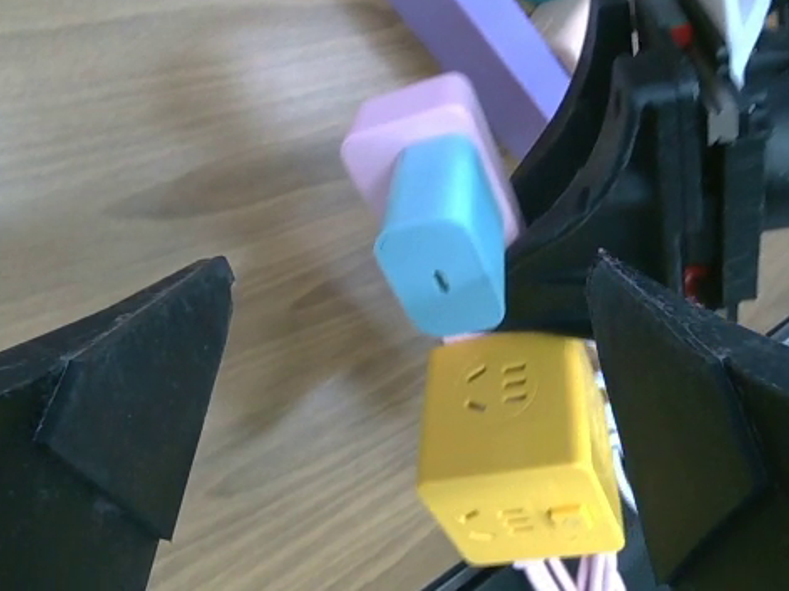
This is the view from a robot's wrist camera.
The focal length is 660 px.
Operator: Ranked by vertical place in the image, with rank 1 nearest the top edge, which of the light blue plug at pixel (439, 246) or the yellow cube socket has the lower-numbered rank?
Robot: the light blue plug
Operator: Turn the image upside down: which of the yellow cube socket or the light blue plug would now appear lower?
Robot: the light blue plug
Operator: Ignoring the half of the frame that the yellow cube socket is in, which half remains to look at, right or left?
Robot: left
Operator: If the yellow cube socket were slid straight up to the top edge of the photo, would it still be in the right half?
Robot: yes
